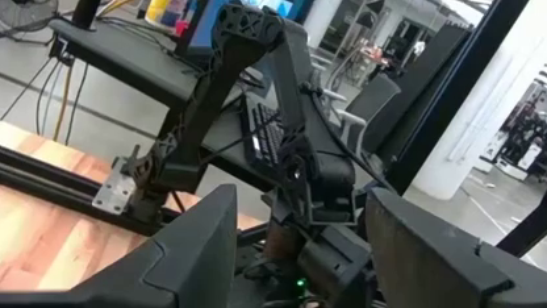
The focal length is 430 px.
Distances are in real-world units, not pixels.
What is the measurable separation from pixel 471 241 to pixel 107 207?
0.763m

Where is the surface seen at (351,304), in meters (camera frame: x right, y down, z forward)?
(0.072, 0.138, 0.402)

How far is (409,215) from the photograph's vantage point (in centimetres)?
8.8

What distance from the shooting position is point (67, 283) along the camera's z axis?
0.612m

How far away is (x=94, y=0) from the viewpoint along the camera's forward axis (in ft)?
3.631

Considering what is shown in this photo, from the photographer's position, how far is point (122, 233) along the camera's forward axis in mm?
762

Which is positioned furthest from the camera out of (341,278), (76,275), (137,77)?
(137,77)

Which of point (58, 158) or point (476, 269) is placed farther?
point (58, 158)

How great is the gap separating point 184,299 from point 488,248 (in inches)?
1.99

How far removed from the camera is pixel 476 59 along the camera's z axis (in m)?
0.644

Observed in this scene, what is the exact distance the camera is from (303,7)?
152.5 centimetres

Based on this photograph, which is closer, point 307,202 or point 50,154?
point 307,202

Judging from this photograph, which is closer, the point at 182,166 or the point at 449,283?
the point at 449,283

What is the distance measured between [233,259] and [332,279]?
32.6 centimetres

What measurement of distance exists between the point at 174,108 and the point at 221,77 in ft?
1.724

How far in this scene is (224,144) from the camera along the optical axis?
45.59 inches

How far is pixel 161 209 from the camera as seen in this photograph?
76.1 centimetres

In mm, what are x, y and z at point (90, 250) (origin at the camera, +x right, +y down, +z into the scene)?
(-296, 155, 688)

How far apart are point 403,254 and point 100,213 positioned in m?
0.756

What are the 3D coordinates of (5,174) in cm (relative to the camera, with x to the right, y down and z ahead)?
(-46.6, 3.5, 72.8)

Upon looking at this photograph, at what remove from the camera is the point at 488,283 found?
6.2 centimetres

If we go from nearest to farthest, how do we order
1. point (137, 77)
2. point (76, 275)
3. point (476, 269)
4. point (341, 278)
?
point (476, 269) → point (341, 278) → point (76, 275) → point (137, 77)

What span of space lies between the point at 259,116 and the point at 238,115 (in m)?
0.082
